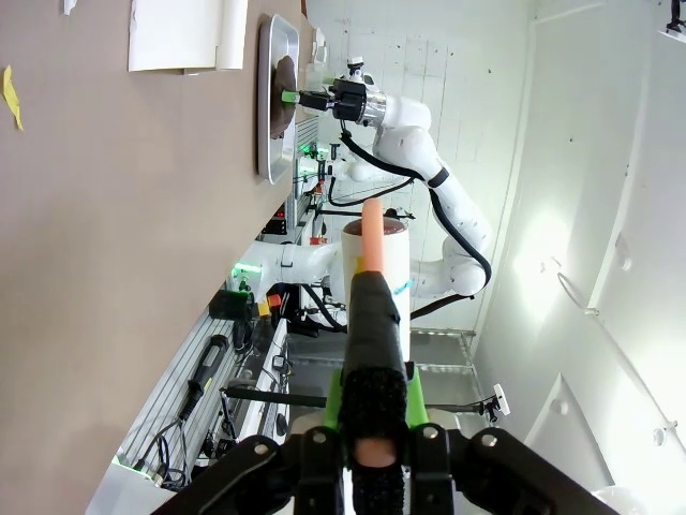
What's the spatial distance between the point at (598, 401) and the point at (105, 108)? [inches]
101.0 in
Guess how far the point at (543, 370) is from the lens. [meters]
2.665 m
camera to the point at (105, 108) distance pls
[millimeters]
266 mm
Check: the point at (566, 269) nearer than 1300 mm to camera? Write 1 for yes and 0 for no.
0
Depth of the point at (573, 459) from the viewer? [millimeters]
1999 mm
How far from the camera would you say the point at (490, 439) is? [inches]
3.9 in
